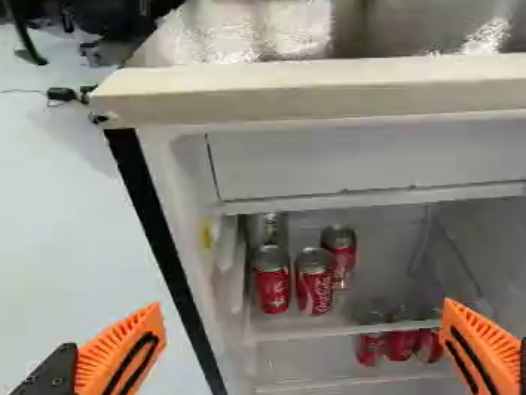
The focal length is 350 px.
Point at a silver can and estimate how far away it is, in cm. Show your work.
Pixel: (266, 229)
Endpoints: (247, 230), (286, 230)
Size in pixels = 286 - 247 = 39 px
Actual size ~ 6.1 cm
Depth = focal length * actual size / size in pixels = 350 * 6.1 / 39 = 54.7 cm
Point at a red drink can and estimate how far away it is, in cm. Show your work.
Pixel: (269, 259)
Endpoints: (268, 245), (275, 313)
Size in pixels = sqrt((275 - 268)**2 + (313 - 245)**2) = 68 px
Actual size ~ 11.0 cm
Depth = focal length * actual size / size in pixels = 350 * 11.0 / 68 = 56.6 cm
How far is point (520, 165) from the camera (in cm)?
36.9
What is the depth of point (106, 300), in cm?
107.5
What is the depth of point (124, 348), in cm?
14.3
